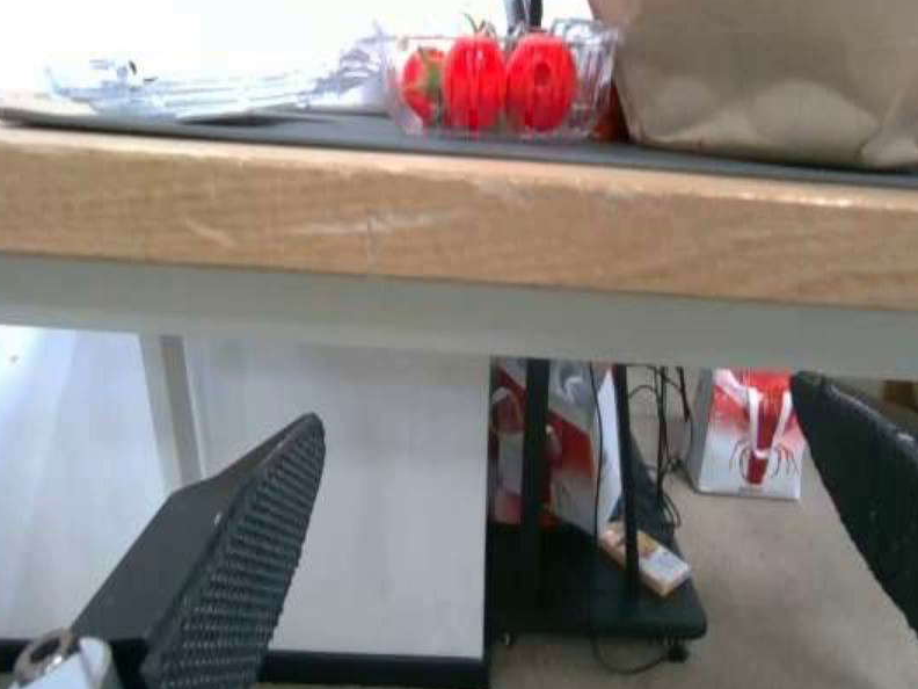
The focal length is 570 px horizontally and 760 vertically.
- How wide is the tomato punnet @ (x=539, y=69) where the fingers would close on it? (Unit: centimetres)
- 2.6 centimetres.
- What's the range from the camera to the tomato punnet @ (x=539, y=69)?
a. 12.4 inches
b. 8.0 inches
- b. 8.0 inches
